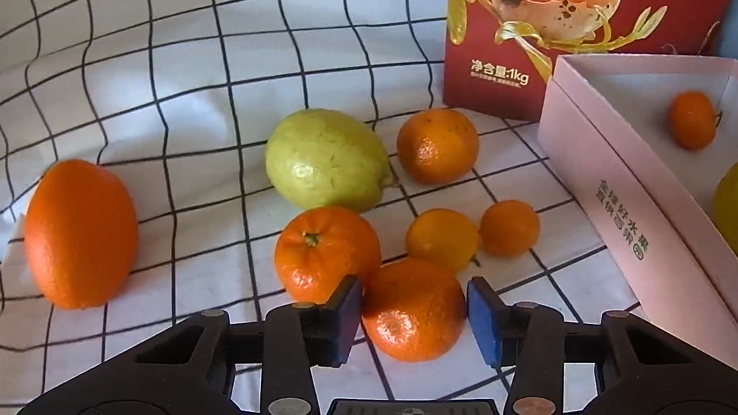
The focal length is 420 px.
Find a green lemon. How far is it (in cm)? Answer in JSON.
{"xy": [327, 160], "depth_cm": 20.1}
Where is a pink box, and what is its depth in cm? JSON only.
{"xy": [621, 198], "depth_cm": 19.3}
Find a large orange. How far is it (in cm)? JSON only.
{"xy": [82, 234], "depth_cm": 15.6}
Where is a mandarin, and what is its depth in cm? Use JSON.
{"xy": [413, 309], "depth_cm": 15.2}
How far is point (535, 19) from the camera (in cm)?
24.4
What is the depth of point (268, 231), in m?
0.226
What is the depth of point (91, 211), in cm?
16.2
